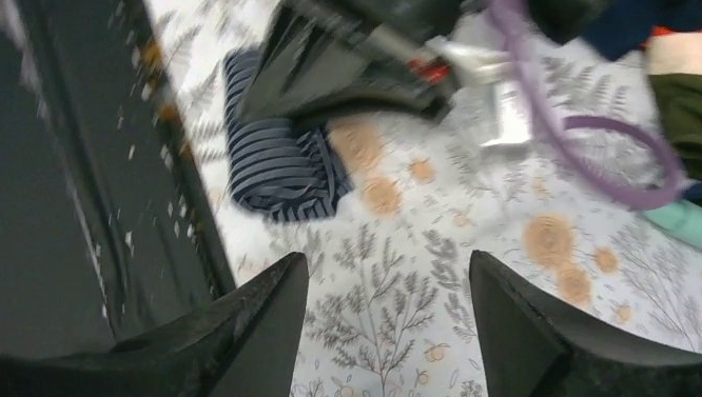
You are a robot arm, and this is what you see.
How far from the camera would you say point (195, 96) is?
12.9 inches.

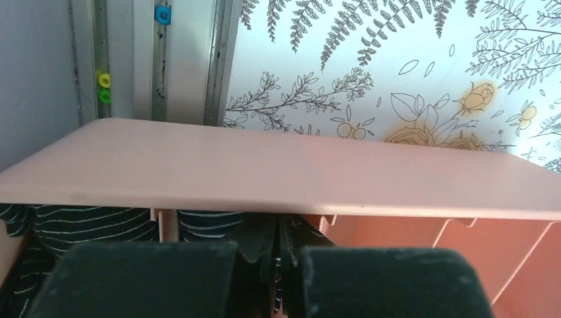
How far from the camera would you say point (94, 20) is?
6.0 inches.

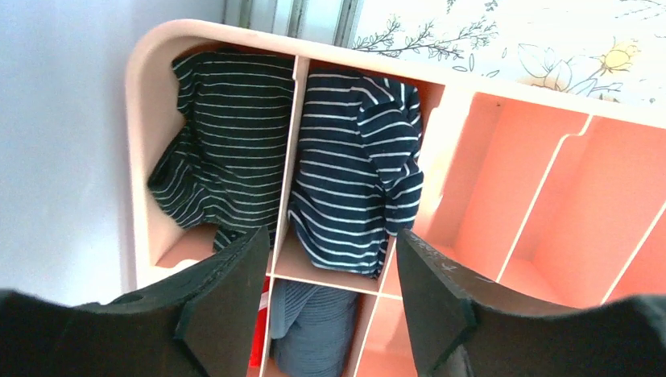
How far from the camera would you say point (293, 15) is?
8.3 inches.

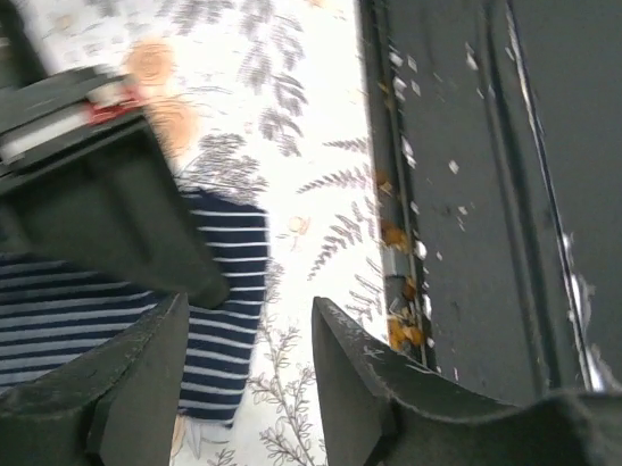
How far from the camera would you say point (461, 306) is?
8.7 inches.

